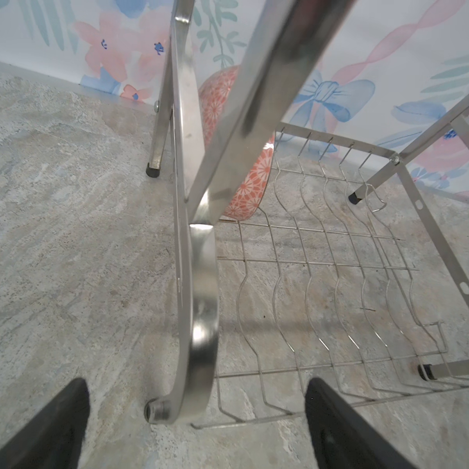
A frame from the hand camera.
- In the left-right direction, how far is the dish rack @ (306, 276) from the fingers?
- It's 12.9 cm to the right.
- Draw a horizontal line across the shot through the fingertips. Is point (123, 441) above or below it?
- Point (123, 441) appears below the fingertips in the shot.
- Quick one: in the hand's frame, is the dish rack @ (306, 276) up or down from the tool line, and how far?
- It's 8.9 cm down.
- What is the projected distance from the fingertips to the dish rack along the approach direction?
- The dish rack: 20.0 cm.
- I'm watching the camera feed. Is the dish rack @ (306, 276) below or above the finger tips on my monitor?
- The dish rack @ (306, 276) appears above the finger tips in the frame.
